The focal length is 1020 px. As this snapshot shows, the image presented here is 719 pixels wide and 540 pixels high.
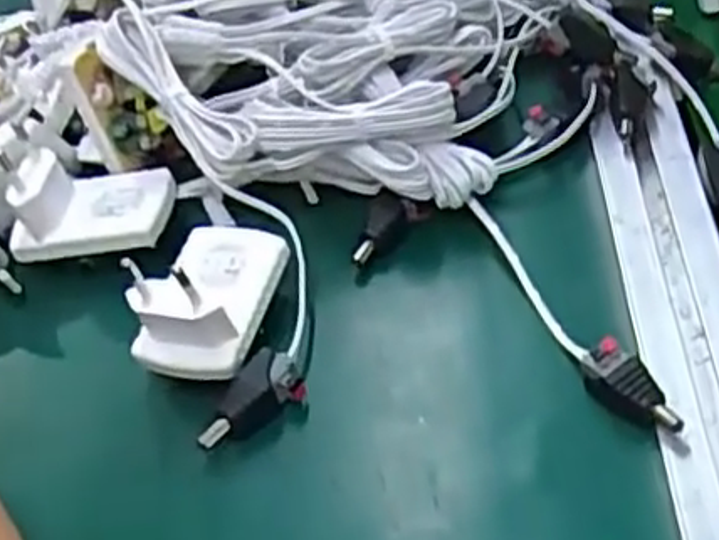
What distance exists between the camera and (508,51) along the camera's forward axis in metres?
0.435

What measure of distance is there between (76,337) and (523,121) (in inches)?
7.64

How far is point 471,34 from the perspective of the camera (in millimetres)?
430

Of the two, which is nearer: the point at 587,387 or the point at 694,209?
the point at 587,387

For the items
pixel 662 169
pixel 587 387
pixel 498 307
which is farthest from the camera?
pixel 662 169

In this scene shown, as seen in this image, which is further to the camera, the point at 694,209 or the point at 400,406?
the point at 694,209

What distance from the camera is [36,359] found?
0.396 m

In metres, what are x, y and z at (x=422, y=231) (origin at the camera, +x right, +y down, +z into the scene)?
(0.025, -0.015, 0.407)

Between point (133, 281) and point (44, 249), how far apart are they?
0.243 ft

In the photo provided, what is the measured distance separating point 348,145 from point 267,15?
0.078 metres

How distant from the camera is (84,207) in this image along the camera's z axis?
1.378ft

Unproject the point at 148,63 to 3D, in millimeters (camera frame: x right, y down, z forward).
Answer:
(-80, -80, 413)

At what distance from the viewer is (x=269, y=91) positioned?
0.437 metres

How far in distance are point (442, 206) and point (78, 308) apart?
0.469ft

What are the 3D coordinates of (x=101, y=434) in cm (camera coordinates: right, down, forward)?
(-8.7, 5.6, 36.6)

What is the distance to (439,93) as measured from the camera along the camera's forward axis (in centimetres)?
39.2

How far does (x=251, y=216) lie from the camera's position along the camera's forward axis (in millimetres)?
392

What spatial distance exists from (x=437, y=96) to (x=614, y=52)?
9.3 cm

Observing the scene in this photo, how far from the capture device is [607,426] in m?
0.328

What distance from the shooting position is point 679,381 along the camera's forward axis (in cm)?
33.3

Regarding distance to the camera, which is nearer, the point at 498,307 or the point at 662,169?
the point at 498,307

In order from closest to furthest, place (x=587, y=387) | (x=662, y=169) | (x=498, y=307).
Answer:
(x=587, y=387), (x=498, y=307), (x=662, y=169)

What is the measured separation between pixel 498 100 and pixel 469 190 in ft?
0.169
